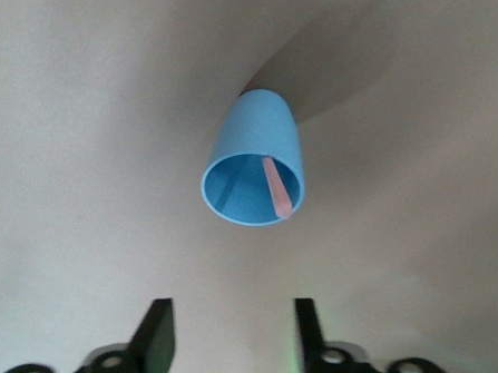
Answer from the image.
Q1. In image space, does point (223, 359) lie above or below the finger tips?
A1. below

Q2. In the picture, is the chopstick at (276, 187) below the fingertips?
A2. no

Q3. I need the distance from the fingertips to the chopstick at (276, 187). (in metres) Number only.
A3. 0.172

